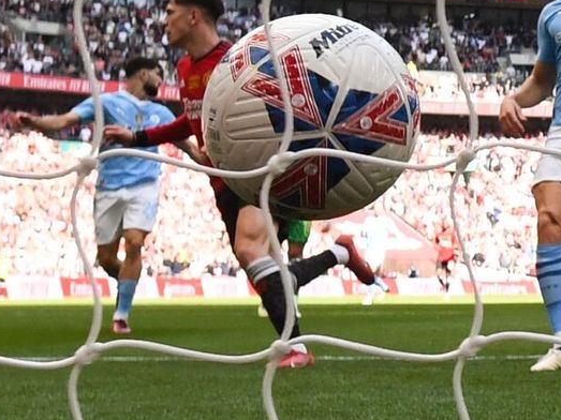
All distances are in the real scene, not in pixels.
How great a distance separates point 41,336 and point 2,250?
467 inches

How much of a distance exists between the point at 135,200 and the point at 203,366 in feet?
7.63

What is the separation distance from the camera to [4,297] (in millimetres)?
17242

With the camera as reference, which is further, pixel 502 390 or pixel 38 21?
pixel 38 21

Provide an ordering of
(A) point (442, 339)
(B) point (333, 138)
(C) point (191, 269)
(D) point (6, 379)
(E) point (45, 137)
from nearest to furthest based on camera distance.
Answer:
1. (B) point (333, 138)
2. (D) point (6, 379)
3. (A) point (442, 339)
4. (C) point (191, 269)
5. (E) point (45, 137)

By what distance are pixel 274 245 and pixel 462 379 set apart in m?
2.53

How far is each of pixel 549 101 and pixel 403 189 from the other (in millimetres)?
4498

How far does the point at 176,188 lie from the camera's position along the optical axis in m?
21.6

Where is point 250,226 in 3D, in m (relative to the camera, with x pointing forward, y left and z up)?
(4.56, 0.12, -0.07)

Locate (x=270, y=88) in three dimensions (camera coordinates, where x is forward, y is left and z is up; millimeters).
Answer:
(2785, 23, 292)

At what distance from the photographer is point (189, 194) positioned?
21489 mm

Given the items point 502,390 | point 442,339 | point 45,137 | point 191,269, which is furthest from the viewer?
point 45,137

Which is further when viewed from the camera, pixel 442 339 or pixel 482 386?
pixel 442 339

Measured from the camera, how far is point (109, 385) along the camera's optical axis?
14.9 feet

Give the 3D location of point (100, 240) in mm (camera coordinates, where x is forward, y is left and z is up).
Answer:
(7479, 1155, -198)

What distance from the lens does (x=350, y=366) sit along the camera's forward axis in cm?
497

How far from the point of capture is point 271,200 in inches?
111

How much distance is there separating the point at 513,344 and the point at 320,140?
12.7 feet

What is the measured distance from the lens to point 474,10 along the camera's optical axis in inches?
1153

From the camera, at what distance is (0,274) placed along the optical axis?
18.4 metres

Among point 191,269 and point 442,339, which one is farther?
point 191,269

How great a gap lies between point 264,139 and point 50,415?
4.48 ft

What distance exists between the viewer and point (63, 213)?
20.4 m
